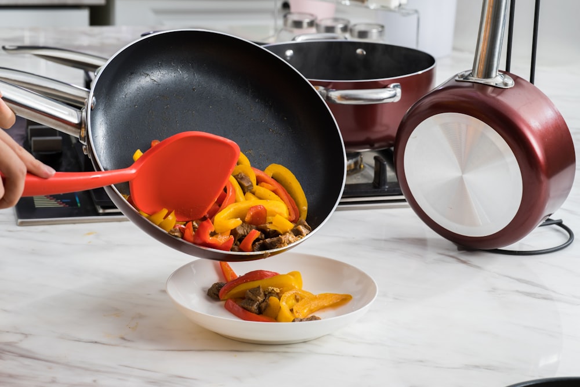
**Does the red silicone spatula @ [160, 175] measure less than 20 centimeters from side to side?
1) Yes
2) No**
1

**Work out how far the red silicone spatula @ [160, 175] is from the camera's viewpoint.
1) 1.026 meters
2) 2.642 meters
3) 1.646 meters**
1

